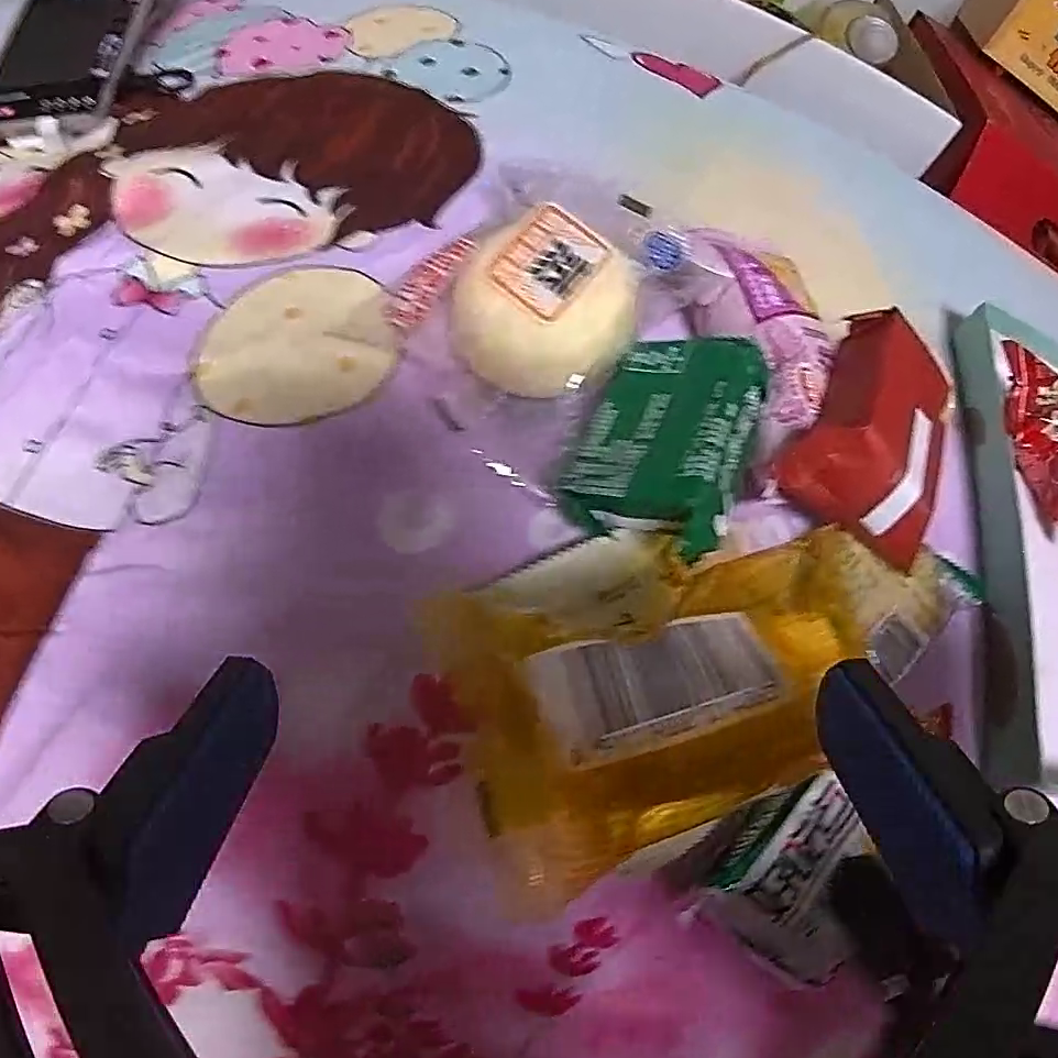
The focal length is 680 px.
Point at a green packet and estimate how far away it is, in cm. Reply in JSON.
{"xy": [658, 456], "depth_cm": 17.9}
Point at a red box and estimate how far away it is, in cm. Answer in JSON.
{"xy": [1018, 168], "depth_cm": 39.9}
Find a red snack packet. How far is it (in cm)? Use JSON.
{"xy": [1049, 431], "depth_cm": 23.3}
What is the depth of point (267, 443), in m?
0.183
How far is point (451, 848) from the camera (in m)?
0.151
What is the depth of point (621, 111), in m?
0.297
